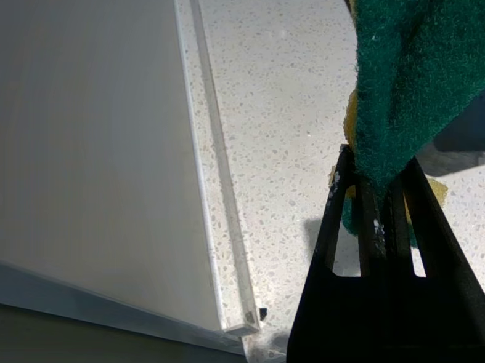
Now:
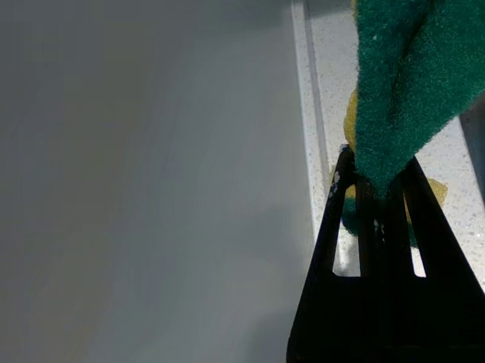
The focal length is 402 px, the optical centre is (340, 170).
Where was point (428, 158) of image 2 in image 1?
[325, 62]
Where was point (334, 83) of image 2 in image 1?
[217, 1]
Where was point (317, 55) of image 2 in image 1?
out of view
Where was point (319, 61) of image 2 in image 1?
out of view
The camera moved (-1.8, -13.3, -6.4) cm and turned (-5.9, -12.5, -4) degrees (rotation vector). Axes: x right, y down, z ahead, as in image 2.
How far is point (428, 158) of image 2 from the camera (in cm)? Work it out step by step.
In image 1: (325, 62)
Lens distortion: small
Corrected for the turn = (325, 62) rotated by (5.9, 12.5, 4) degrees = (424, 16)
Parallax in y = 16 - 158 = -142 px
Pixels from centre = 16 - 170 = -154 px
Depth = (focal length * move down - pixels from centre * move ahead) / parallax = (402 * (-13.3) - (-154) * (-6.4)) / (-142) = (-5346.6 - 985.6) / (-142) = -6332.2 / (-142) = 44.6 cm
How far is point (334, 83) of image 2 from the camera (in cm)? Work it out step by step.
In image 1: (217, 1)
Lens distortion: small
Corrected for the turn = (217, 1) rotated by (5.9, 12.5, 4) degrees = (318, -48)
Parallax in y = -48 - 83 = -131 px
Pixels from centre = -48 - 170 = -218 px
Depth = (focal length * move down - pixels from centre * move ahead) / parallax = (402 * (-13.3) - (-218) * (-6.4)) / (-131) = (-5346.6 - 1395.2) / (-131) = -6741.8 / (-131) = 51.5 cm
